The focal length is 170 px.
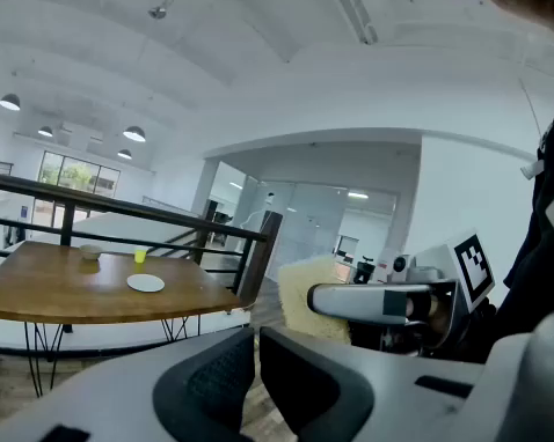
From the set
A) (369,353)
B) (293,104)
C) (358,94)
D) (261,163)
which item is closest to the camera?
(369,353)

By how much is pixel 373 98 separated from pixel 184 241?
313.1cm

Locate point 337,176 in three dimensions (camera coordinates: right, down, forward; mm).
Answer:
(1281, -951, 3652)

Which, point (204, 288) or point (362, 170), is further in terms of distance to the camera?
point (362, 170)

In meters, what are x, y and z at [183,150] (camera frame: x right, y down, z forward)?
(-2.259, -1.807, 3.914)

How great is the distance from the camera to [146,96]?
3202 millimetres

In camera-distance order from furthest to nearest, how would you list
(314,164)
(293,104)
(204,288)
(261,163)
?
(261,163), (314,164), (293,104), (204,288)

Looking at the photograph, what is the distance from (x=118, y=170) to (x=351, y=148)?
6.772m

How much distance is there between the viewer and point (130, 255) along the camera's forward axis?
790 mm

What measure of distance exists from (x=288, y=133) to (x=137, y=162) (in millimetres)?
5549

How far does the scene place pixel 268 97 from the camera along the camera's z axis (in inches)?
94.18

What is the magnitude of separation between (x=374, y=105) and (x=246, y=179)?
3797 millimetres

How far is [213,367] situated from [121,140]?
7043mm

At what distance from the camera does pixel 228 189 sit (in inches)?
182.66

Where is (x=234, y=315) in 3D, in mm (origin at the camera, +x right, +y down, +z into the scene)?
(-491, 1122, 1849)

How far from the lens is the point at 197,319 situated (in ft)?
4.437

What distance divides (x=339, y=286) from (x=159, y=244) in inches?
49.44

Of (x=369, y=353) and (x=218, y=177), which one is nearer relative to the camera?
(x=369, y=353)

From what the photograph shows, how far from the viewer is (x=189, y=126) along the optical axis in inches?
156.35

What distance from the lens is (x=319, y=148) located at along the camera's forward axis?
3612 millimetres

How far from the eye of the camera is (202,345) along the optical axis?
0.217 feet

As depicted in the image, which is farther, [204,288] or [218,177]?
[218,177]

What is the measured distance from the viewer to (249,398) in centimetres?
85.2
